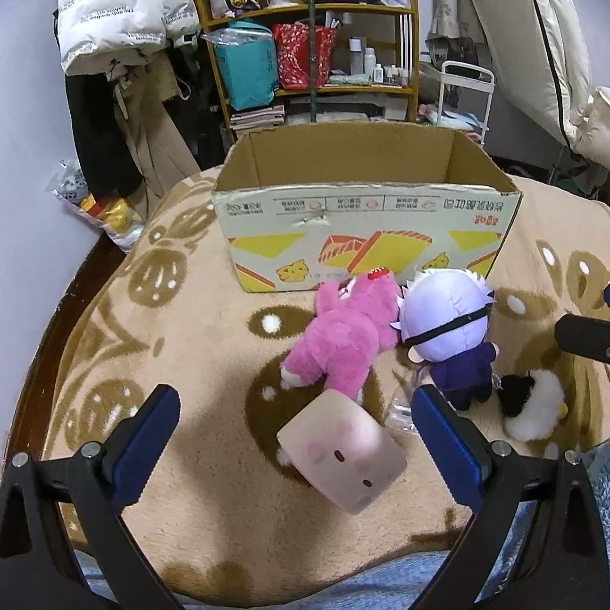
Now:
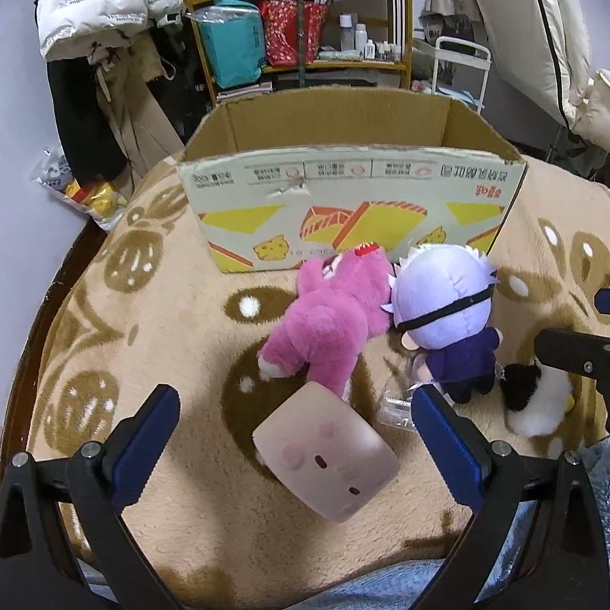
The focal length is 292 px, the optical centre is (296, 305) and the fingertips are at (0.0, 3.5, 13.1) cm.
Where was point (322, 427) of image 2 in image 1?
[340, 426]
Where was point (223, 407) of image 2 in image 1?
[246, 413]
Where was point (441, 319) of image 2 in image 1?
[443, 335]
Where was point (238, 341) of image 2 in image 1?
[261, 354]
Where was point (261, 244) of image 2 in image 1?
[283, 267]
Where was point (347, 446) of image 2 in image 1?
[363, 442]
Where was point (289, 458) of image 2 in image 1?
[311, 453]
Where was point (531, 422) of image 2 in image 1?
[527, 428]
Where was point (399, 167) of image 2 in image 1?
[407, 202]
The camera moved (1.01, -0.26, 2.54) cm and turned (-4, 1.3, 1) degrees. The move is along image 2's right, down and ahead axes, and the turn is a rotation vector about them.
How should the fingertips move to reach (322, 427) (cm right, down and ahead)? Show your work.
Match in image 1: (340, 426)
Lens distortion: small
Without the rotation = (340, 426) rotated by (4, -1.3, -1) degrees = (334, 402)
Shift in y = 402 − 427 = -25 px
Pixels from centre = 402 − 305 = 97 px
Depth = (focal length × move down − pixels from centre × move ahead) ÷ shift = (292 × (-0.26) − 97 × 2.54) ÷ (-25) = (-75.92 − 246.38) ÷ (-25) = -322.3 ÷ (-25) = 12.9 cm
Right of the camera ≈ 1.2 cm
Down from the camera ≈ 5.8 cm
Offset = (right, down, depth) − fingertips = (1.2, 5.8, 12.9) − (0.0, 3.5, 13.1) = (1.2, 2.3, -0.2) cm
Would closing now pinch that exact spot? no
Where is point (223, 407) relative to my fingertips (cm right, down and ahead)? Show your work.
Match in image 1: (246, 413)
Lens distortion: too large to triangulate
Depth ≈ 19.7 cm
Right of the camera ≈ -5.3 cm
Down from the camera ≈ 7.4 cm
Offset = (right, down, depth) − fingertips = (-5.3, 7.4, 19.7) − (0.0, 3.5, 13.1) = (-5.3, 3.9, 6.6) cm
Would closing now pinch that exact spot? no
